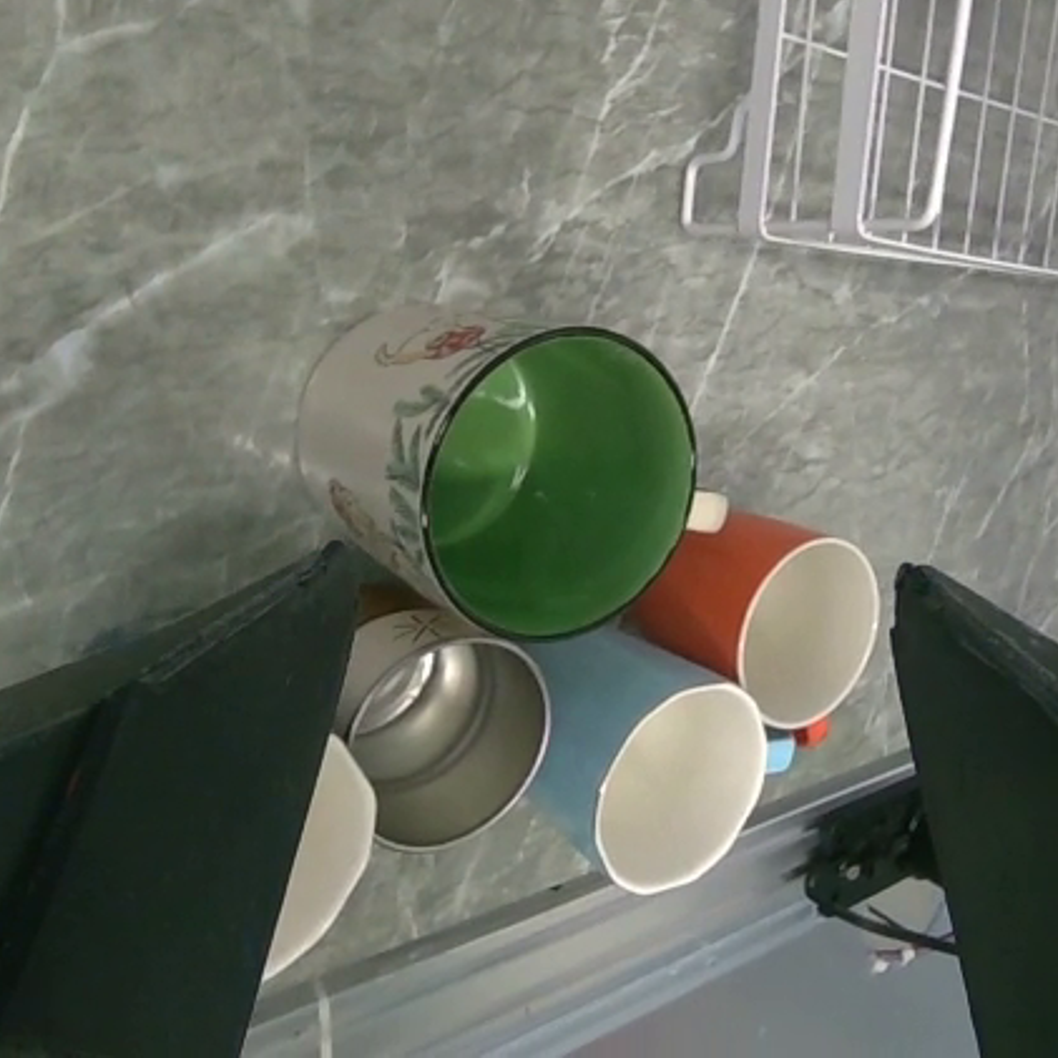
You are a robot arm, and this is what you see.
For the mug located at 506,461, the width is 13.5cm.
Of the rack and the grey metal cup located at 446,704, the camera is closer to the grey metal cup.
The depth at the mug located at 506,461 is 39.5cm.
The depth at the orange cup located at 730,619 is 38.6cm.
